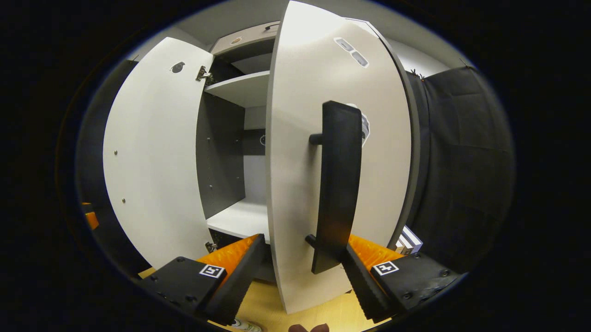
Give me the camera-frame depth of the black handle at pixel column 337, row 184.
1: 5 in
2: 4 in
2
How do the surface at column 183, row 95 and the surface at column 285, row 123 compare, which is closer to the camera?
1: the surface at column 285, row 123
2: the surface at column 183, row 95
1
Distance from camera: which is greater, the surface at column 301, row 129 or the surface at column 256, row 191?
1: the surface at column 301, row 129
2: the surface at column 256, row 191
2
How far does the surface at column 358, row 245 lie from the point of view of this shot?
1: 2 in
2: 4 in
2
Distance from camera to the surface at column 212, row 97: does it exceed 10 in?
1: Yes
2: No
1
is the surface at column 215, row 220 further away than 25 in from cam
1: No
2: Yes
1
